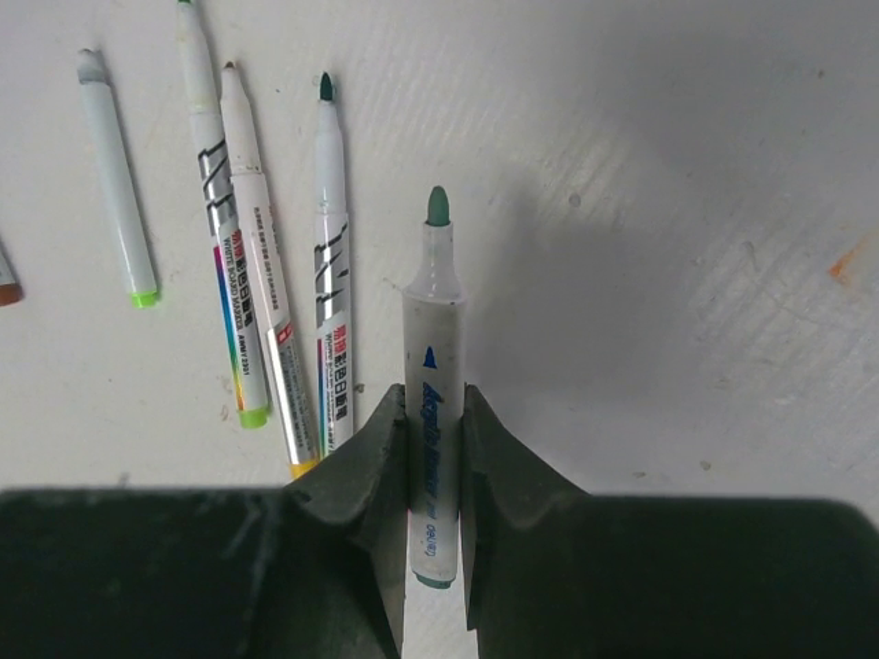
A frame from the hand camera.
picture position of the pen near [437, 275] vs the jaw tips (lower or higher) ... higher
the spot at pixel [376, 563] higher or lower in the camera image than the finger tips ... lower
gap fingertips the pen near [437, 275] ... 5.0 cm
